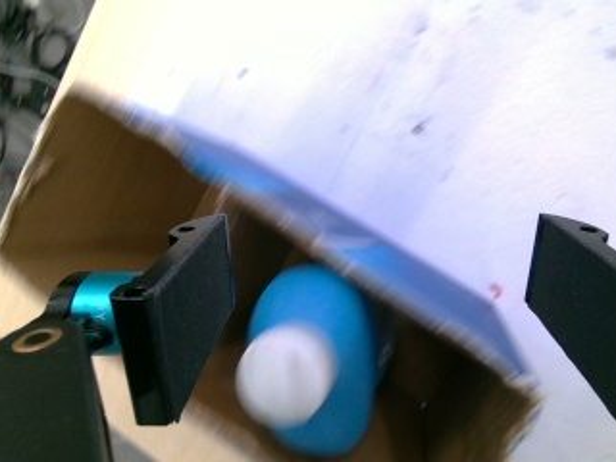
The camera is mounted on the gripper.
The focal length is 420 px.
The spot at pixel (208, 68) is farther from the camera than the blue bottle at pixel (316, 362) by 22 cm.
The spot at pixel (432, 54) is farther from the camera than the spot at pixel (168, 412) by 23 cm.
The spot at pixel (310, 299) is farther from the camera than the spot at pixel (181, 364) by 9 cm.
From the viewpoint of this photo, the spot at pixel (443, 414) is 27 cm away.
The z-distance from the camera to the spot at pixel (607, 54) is 28 cm.
